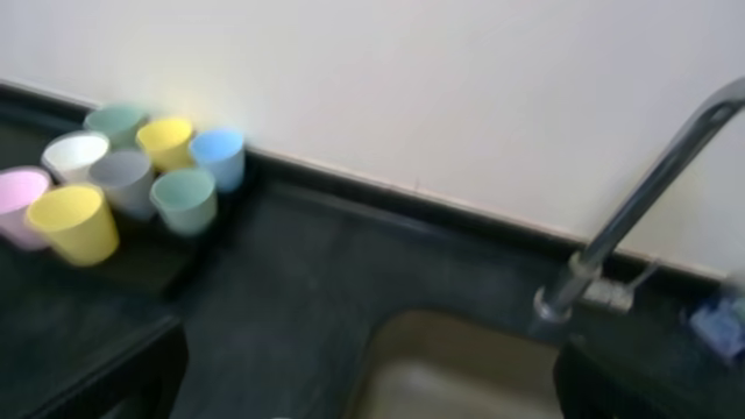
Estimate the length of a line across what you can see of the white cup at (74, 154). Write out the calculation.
Actual size ≈ 8.2 cm
Edge pixels: (54, 175), (97, 132)
Apparent size = sqrt((97 - 54)^2 + (175 - 132)^2) = 61 px
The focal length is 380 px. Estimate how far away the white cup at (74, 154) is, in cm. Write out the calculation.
Distance = focal length * actual size / apparent size = 380 * 8.2 / 61 = 51.1 cm
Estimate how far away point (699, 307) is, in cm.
50.3
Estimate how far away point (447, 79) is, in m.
0.453
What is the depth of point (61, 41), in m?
0.589
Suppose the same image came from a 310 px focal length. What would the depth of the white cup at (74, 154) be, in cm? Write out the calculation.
Distance = focal length * actual size / apparent size = 310 * 8.2 / 61 = 41.7 cm
